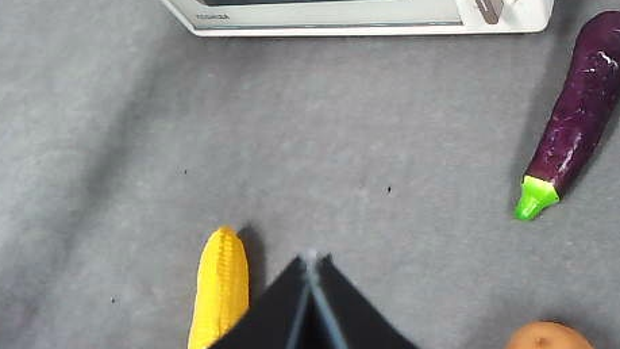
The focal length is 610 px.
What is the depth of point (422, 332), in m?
0.431
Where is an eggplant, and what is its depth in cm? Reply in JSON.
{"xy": [607, 52], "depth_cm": 42.6}
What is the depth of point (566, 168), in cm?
41.7
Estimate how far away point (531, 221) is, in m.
0.435
